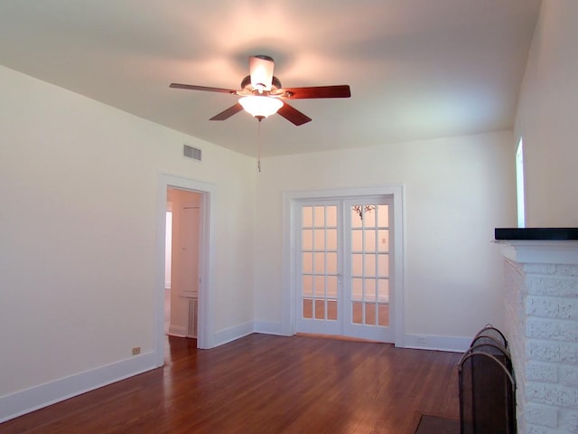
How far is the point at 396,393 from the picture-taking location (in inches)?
150

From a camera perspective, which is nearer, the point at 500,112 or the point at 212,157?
the point at 500,112

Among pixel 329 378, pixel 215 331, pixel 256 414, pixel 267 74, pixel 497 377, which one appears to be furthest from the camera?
pixel 215 331

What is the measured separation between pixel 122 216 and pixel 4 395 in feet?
5.85

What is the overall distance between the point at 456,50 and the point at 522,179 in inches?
67.2

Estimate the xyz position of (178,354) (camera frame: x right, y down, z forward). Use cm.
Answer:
(-135, 168, 509)

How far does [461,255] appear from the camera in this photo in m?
5.19

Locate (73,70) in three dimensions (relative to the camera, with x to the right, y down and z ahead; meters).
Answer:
(-1.70, -1.15, 3.30)

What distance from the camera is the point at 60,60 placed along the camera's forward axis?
10.2ft

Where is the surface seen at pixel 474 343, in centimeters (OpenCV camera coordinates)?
(127, 86, 285)

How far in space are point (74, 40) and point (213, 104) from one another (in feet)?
4.72

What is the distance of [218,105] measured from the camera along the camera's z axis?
13.3 ft

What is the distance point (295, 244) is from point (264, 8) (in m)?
4.25

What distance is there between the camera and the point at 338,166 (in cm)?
597

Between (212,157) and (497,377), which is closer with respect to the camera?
(497,377)

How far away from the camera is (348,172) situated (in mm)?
5906

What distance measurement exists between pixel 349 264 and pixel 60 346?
146 inches

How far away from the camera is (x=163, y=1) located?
235 cm

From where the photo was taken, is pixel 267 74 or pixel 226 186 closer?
pixel 267 74

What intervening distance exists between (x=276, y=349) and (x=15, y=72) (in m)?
4.04

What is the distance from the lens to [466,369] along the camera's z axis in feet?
8.42

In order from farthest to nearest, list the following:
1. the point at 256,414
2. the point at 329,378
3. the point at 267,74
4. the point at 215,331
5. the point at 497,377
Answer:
the point at 215,331 > the point at 329,378 > the point at 256,414 > the point at 267,74 > the point at 497,377

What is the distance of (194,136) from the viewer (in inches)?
205
